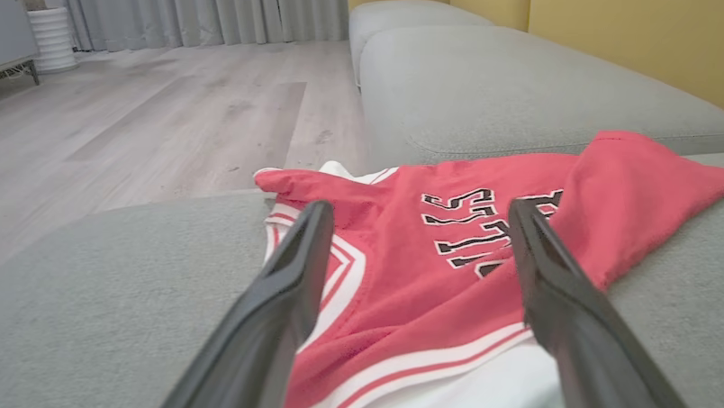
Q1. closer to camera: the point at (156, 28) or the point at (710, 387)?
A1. The point at (710, 387).

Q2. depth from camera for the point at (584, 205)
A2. Approximately 301 millimeters.

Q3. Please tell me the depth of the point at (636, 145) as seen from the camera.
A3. Approximately 373 millimeters.

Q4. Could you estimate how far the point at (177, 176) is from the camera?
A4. Approximately 1360 millimeters.

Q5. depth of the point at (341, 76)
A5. Approximately 2371 millimeters.

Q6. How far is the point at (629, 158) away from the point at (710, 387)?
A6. Approximately 222 millimeters.

